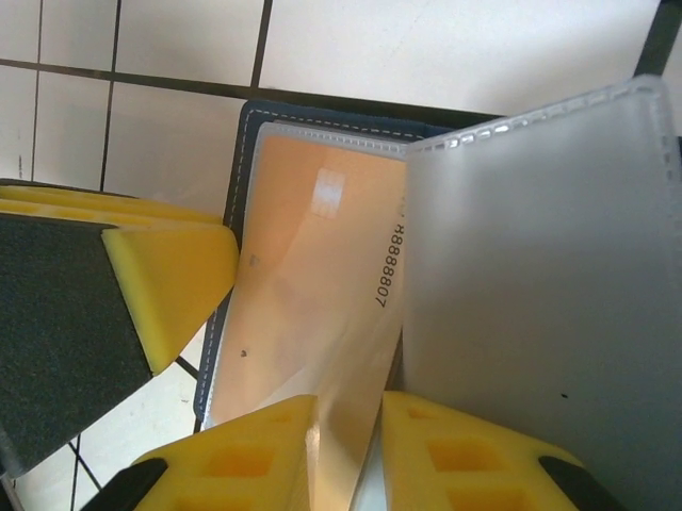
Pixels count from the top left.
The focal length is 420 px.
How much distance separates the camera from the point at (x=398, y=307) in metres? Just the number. 0.090
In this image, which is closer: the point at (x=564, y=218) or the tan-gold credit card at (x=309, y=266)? point at (x=564, y=218)
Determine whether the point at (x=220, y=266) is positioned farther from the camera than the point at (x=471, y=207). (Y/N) Y
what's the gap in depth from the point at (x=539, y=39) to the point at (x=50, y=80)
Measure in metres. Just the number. 0.156
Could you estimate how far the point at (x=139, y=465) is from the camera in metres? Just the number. 0.063
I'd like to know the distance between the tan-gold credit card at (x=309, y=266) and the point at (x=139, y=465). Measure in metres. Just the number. 0.057
